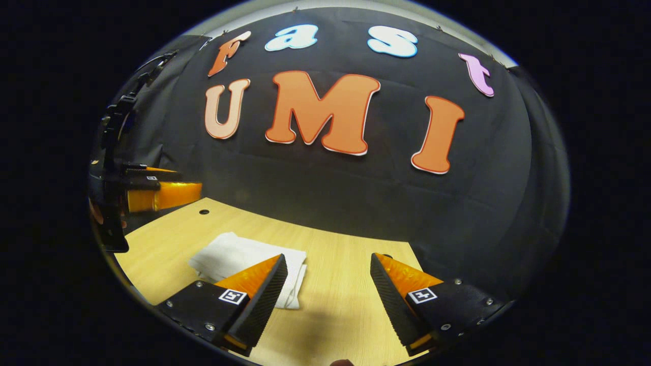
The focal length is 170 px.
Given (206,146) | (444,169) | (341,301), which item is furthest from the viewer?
(206,146)

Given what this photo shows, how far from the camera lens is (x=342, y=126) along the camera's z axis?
0.479 m

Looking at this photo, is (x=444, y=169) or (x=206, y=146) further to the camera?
(x=206, y=146)

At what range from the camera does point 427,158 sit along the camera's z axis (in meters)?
0.456

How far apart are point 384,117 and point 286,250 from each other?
0.584 meters

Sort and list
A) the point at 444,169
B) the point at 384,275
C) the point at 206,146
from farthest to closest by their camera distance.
1. the point at 206,146
2. the point at 444,169
3. the point at 384,275

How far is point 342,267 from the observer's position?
1.600 feet

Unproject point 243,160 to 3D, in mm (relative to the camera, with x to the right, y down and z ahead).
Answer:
(-353, -127, 628)

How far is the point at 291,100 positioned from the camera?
0.472m

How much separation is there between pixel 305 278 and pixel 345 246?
24.2cm

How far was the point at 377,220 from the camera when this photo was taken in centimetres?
62.3

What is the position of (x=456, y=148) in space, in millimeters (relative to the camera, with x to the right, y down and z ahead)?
(442, -148, 408)

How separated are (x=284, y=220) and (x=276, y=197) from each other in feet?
0.453

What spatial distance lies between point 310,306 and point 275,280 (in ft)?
1.094

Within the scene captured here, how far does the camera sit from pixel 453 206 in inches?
19.72

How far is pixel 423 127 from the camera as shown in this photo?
41.6 centimetres

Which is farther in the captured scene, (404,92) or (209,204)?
(209,204)

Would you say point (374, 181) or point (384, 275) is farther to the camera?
point (374, 181)

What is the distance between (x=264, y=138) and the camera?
55.9 centimetres

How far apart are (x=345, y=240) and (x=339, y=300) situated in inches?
12.99

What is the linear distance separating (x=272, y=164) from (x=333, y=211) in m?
0.321

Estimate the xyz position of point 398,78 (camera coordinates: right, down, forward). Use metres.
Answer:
(0.231, -0.394, 0.369)

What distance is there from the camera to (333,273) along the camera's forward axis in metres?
0.456
